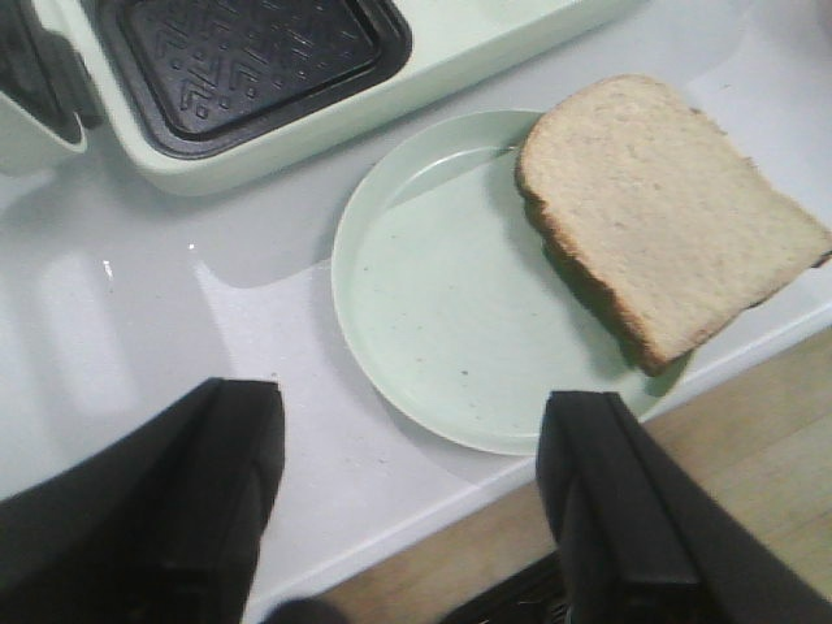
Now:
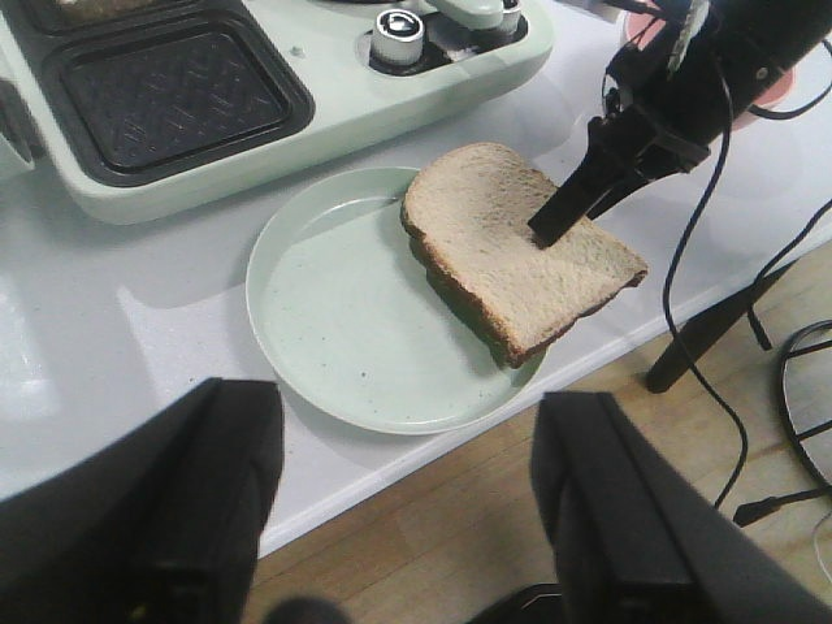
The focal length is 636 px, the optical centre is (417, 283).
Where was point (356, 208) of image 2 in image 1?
[461, 162]
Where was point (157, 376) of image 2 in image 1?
[240, 370]
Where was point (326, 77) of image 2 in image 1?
out of view
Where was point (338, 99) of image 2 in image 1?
[441, 25]
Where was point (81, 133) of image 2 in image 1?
[143, 90]
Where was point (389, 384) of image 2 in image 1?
[496, 385]
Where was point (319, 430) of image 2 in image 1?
[415, 438]
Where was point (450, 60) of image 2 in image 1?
out of view
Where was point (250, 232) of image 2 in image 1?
[338, 194]
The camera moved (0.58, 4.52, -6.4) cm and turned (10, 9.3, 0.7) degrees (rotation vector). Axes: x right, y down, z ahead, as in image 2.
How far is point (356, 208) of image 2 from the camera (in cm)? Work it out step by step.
Match in image 1: (461, 162)
Lens distortion: small
With the camera's turn undone = (461, 162) rotated by (-10, -9.3, -0.7) degrees = (357, 275)
Disparity in y = 275 - 208 = 67 px
Pixels from centre = 275 - 283 = -8 px
Depth = (focal length * move down - pixels from centre * move ahead) / disparity = (636 * 4.52 - (-8) * (-6.4)) / 67 = (2874.72 - 51.2) / 67 = 2823.52 / 67 = 42.1 cm
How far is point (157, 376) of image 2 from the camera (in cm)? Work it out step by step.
Match in image 1: (240, 370)
Lens distortion: small
With the camera's turn undone = (240, 370) rotated by (-10, -9.3, -0.7) degrees = (114, 500)
Disparity in y = 500 - 376 = 124 px
Pixels from centre = 500 - 283 = 217 px
Depth = (focal length * move down - pixels from centre * move ahead) / disparity = (636 * 4.52 - 217 * (-6.4)) / 124 = (2874.72 - (-1388.8)) / 124 = 4263.52 / 124 = 34.4 cm
